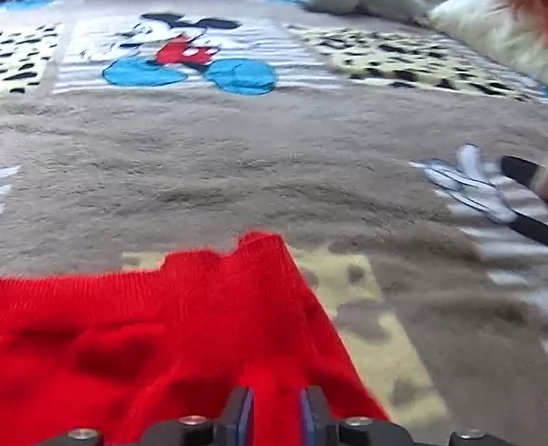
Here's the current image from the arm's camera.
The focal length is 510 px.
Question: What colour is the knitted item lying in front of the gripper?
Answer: The knitted item is bright red.

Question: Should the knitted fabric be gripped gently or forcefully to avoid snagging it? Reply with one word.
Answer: Gently

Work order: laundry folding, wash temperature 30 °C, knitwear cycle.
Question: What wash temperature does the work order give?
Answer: The work order gives a wash temperature of 30 °C.

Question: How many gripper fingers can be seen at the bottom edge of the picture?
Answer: Two gripper fingers can be seen at the bottom edge.

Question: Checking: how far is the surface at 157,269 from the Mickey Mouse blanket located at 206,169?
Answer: ~0.112 m

